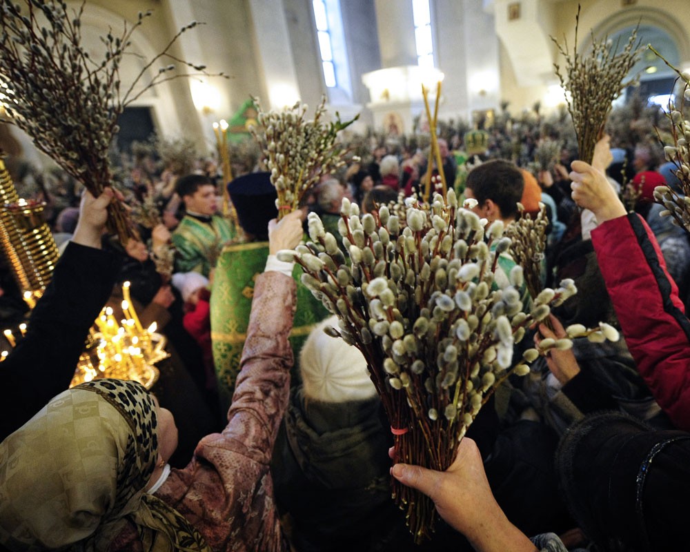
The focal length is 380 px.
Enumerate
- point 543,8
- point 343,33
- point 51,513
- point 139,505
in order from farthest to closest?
point 343,33 > point 543,8 > point 139,505 > point 51,513

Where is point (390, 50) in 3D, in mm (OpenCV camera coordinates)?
(1279, -6397, 10859)

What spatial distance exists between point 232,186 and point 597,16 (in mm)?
13613

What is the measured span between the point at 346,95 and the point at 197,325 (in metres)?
12.9

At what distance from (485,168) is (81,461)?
189 cm

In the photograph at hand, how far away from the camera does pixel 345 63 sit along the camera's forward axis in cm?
1332

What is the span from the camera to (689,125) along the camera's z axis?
0.96 m

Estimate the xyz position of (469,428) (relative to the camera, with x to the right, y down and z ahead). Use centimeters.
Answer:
(36, 44, 110)

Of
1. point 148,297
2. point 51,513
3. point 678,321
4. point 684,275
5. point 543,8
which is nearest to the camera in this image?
point 51,513

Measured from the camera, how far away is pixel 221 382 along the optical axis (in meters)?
1.85

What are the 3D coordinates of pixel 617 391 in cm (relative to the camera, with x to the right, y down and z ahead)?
(89, 38, 125)

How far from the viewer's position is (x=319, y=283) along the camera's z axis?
0.65 m

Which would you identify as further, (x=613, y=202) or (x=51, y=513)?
(x=613, y=202)

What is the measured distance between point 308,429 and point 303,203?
164 cm

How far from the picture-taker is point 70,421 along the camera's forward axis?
656 millimetres

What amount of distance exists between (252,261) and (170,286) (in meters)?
1.20

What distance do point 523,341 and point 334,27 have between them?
509 inches

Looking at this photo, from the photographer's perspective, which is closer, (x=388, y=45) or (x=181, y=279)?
(x=181, y=279)

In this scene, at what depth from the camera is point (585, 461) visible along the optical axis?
0.85m

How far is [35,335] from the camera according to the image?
48.6 inches

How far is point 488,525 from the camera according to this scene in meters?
0.69

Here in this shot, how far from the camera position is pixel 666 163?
10.7 feet

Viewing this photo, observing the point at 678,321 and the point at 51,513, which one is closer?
the point at 51,513
